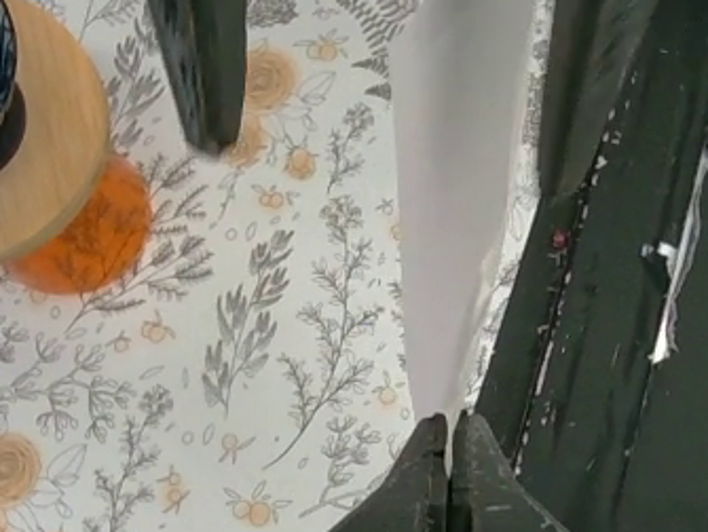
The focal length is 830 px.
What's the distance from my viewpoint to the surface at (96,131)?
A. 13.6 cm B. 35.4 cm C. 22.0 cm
B. 35.4 cm
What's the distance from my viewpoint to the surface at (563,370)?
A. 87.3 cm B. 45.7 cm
B. 45.7 cm
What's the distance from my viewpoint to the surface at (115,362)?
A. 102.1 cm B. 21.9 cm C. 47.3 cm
C. 47.3 cm
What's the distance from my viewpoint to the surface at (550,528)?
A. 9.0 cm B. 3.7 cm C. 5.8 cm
A. 9.0 cm
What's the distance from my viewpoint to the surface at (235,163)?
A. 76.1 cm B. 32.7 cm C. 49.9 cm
C. 49.9 cm
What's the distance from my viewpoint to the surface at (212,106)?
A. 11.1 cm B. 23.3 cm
A. 11.1 cm
